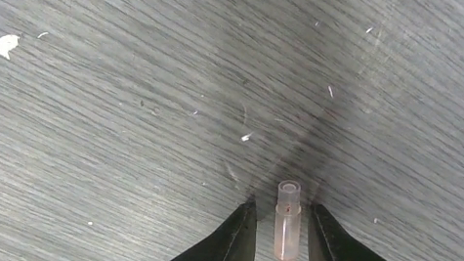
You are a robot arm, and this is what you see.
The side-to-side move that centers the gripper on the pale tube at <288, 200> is 0.003 meters to the right.
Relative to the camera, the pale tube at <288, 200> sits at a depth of 0.143 meters.
